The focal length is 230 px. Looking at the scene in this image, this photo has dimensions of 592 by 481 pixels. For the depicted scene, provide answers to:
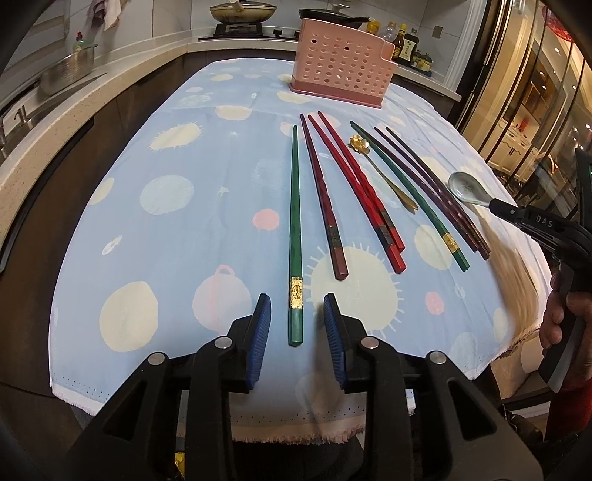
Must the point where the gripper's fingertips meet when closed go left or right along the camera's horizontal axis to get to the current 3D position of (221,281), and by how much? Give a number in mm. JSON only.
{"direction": "left", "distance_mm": 45}

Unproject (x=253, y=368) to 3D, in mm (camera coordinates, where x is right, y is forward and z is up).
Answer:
(-15, 71, -46)

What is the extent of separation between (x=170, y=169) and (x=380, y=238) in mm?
191

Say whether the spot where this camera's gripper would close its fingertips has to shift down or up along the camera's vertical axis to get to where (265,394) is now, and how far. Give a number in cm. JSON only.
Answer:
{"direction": "down", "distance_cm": 4.5}

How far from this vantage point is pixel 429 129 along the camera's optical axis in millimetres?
374

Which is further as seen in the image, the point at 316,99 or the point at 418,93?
the point at 418,93

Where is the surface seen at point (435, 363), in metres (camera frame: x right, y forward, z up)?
(0.049, 0.061, -0.043)

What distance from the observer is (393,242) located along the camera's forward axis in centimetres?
16.4

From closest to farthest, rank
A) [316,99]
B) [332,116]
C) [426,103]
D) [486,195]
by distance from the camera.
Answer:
[486,195] → [332,116] → [316,99] → [426,103]

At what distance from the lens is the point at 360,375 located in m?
0.064

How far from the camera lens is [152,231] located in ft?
0.458

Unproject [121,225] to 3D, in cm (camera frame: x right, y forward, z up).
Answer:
(-13.5, 13.7, 1.1)

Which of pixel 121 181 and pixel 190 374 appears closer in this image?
pixel 190 374

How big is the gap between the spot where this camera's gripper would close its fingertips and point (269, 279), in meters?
0.020

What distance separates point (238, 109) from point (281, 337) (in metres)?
0.283

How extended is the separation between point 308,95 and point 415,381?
0.413 metres

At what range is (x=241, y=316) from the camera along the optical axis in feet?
0.392

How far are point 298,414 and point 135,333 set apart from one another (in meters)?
0.101

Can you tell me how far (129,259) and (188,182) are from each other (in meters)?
0.082

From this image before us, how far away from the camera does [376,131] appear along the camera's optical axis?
0.293m

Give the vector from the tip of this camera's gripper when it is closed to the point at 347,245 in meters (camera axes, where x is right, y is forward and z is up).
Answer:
(0.036, 0.030, 0.031)

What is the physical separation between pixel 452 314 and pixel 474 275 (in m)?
0.059

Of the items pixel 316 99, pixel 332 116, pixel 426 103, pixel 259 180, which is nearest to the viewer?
pixel 259 180

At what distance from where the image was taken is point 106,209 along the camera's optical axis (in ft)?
0.468

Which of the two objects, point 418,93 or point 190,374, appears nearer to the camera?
point 190,374

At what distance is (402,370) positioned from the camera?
0.060 meters

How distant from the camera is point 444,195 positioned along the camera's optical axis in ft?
0.746
